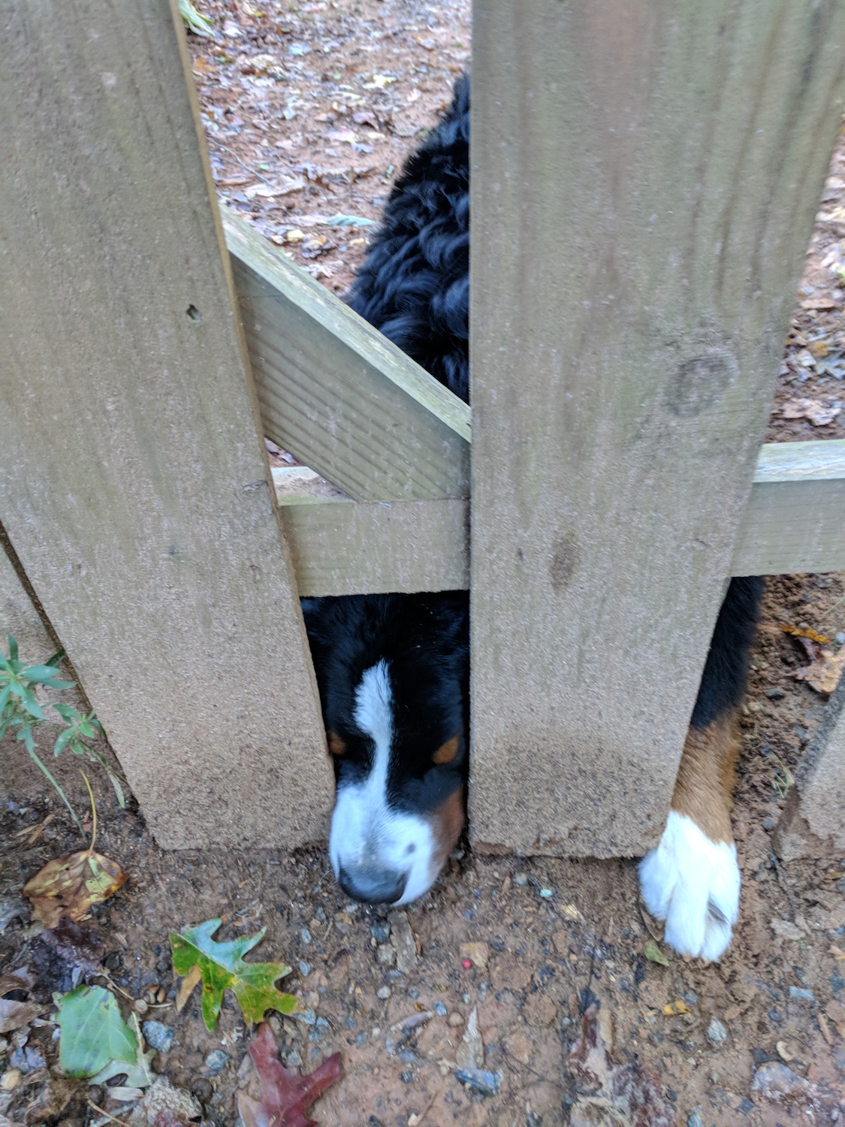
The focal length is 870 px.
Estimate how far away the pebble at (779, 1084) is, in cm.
54.5
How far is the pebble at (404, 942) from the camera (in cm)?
61.5
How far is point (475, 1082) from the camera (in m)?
0.55
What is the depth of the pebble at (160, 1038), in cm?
56.3
